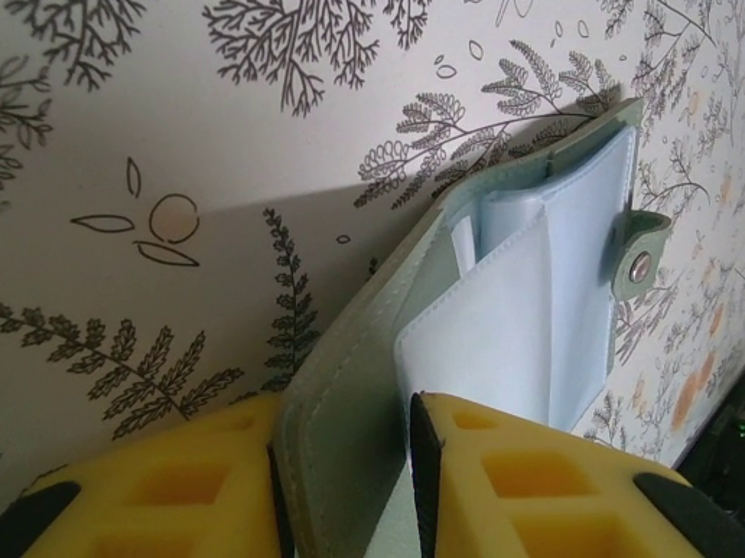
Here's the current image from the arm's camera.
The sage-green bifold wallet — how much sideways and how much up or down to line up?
2.8 cm to the right, 0.3 cm up
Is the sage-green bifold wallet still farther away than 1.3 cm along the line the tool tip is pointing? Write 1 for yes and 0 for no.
1
